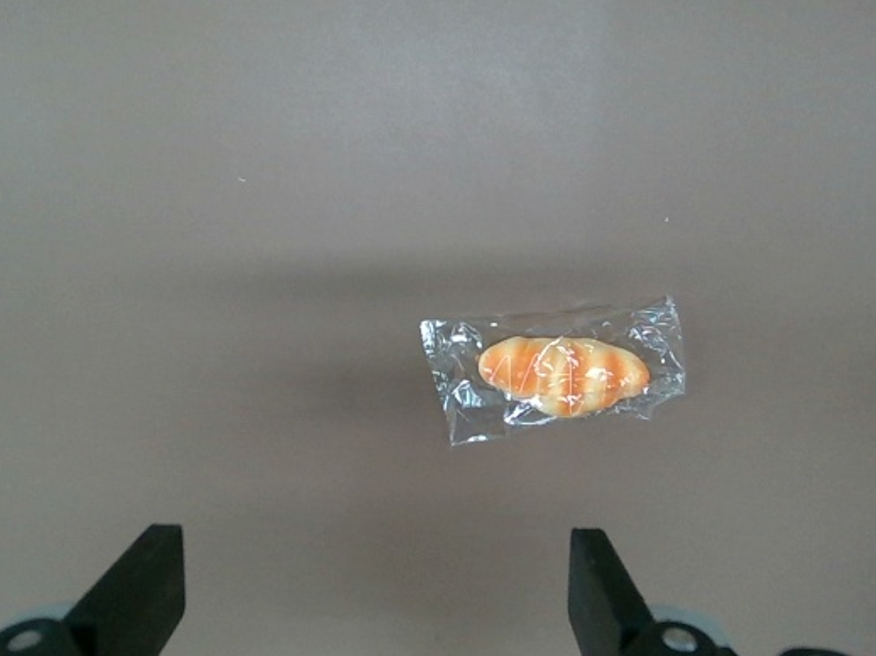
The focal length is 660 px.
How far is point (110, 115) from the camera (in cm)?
50.9
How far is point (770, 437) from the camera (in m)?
0.55
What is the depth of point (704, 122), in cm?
50.0
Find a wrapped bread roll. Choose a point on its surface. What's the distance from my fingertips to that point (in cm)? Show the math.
Where the fingertips would meet: at (372, 504), depth ≈ 16.3 cm
Wrapped bread roll: at (560, 371), depth ≈ 50.3 cm
Forward = object depth - fingertip depth = 50.3 - 16.3 = 34.0 cm
Right of the fingertips ≈ 11.9 cm
Down from the fingertips ≈ 0.6 cm
Straight-line distance = √(forward² + right² + down²) = √(34.0² + 11.9² + 0.6²) = 36.0 cm
